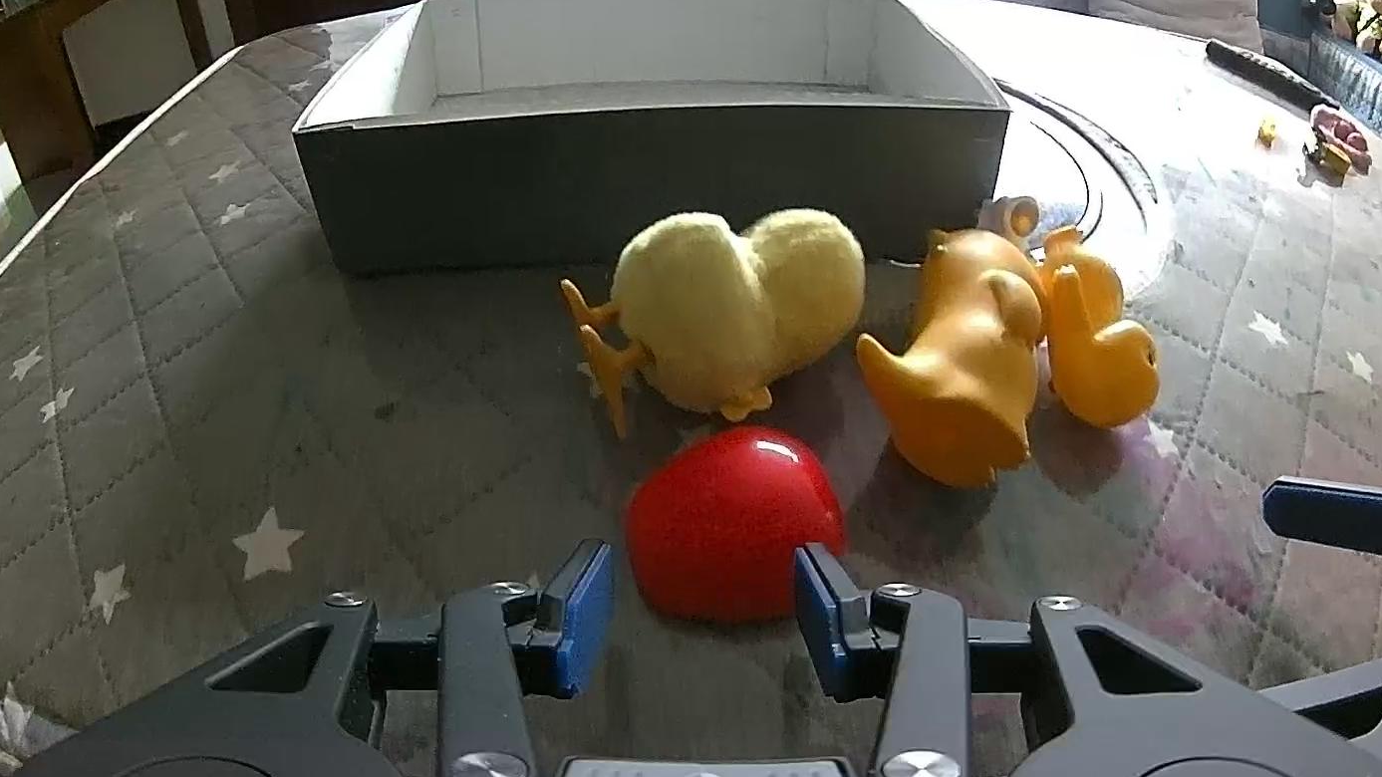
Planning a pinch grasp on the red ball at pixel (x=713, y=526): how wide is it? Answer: 2.2 in
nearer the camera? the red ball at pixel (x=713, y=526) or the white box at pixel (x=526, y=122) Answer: the red ball
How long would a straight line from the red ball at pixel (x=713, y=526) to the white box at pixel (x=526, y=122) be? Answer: 6.1 in
